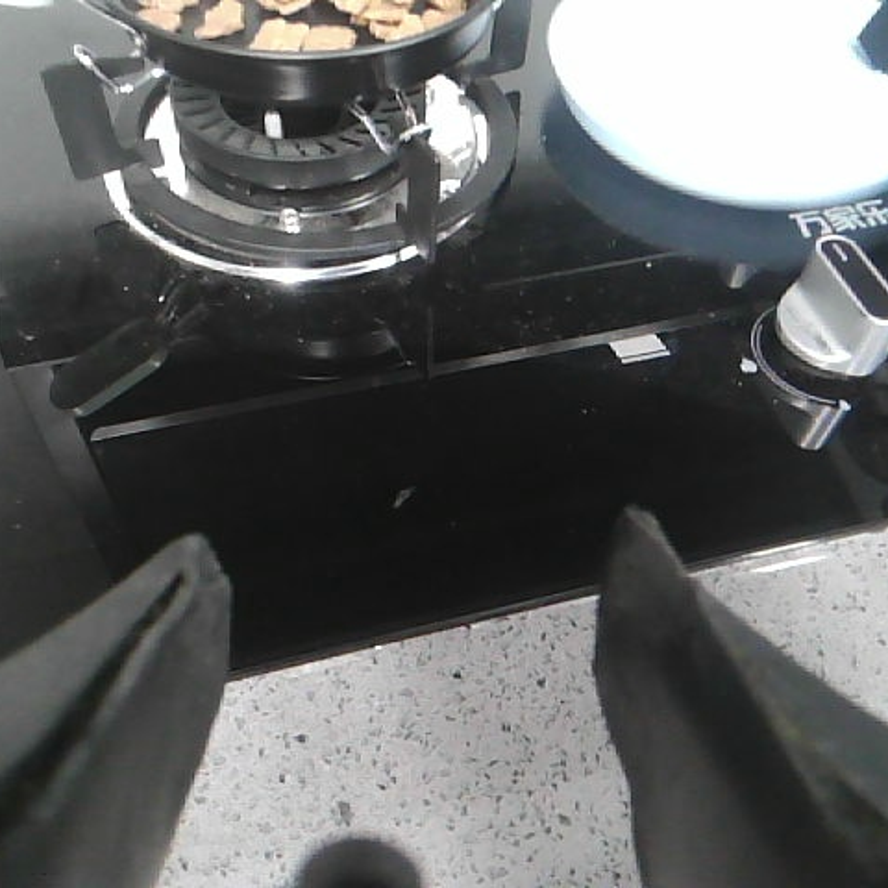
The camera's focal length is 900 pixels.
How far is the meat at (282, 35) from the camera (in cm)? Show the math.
Real size ≈ 1.8 cm
Endpoints: (258, 35), (306, 35)
Size in the image = 306 − 258 = 48 px
Depth = focal length × real size ÷ size in the image = 900 × 1.8 ÷ 48 = 33.8 cm
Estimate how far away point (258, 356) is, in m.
0.339
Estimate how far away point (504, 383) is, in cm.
33.3
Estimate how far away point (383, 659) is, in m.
0.269
